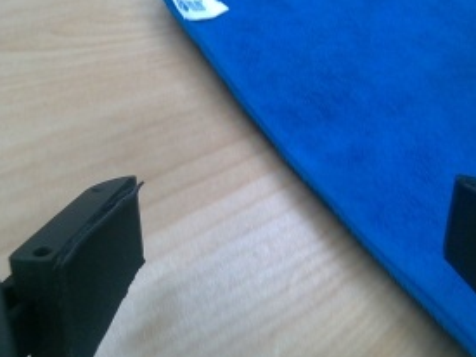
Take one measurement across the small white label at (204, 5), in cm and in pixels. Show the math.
Actual span ≈ 3.0 cm
Endpoints: (174, 4), (226, 6)
Span in the image = sqrt((226 - 174)^2 + (6 - 4)^2) = 52 px
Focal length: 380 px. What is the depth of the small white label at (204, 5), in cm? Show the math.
Distance from the camera = focal length * actual span / span in the image = 380 * 3.0 / 52 = 21.9 cm
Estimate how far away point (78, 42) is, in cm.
18.9
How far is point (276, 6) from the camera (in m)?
0.22
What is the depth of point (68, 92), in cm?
17.1
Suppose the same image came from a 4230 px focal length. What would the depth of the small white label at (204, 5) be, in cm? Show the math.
Distance from the camera = focal length * actual span / span in the image = 4230 * 3.0 / 52 = 244.0 cm
